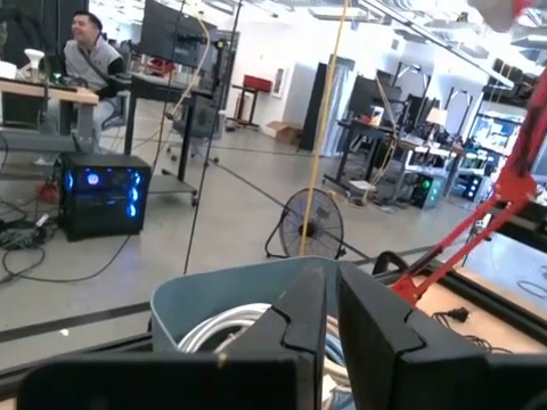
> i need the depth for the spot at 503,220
I'd say 44cm.
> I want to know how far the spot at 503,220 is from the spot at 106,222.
Looks like 251cm.
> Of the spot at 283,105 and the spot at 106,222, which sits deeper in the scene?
The spot at 283,105, it's more distant.
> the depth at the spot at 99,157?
Roughly 249cm.
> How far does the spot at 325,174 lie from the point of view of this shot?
I'd estimate 525cm.
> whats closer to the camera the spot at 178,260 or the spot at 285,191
The closer one is the spot at 178,260.
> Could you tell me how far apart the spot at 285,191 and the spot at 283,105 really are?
239cm
